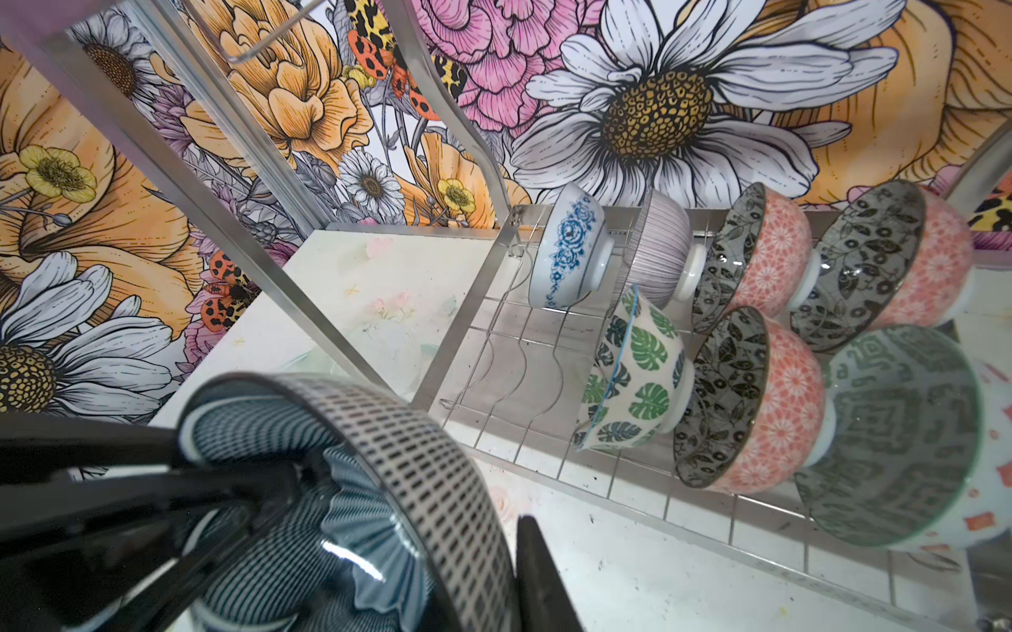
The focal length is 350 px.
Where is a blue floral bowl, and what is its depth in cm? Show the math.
Position in the image: (574, 251)
Edges: (540, 241), (606, 264)
Span in the image = sqrt((606 - 540)**2 + (264 - 241)**2) = 70 px
Physical span ~ 6.5 cm
Depth = focal length * physical span / span in the image = 350 * 6.5 / 70 = 32.5 cm
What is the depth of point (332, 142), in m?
0.57
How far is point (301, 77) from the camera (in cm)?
49.5
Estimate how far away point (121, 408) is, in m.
0.53
